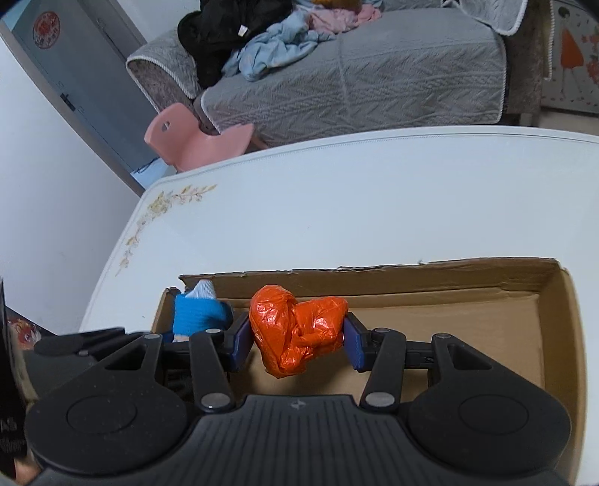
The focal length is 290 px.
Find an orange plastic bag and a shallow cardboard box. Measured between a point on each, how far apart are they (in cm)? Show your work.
Orange plastic bag: pixel (292, 333), depth ~ 12.7 cm
Shallow cardboard box: pixel (514, 309), depth ~ 15.1 cm
Difference across the image ~ 15.3 cm
Depth difference = 15.1 - 12.7 = 2.4 cm
Straight-line distance = sqrt(difference across the image**2 + depth difference**2) = sqrt(15.3**2 + 2.4**2) = 15.5 cm
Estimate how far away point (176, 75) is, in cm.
68.8
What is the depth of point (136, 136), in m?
1.28
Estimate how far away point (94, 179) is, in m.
0.86
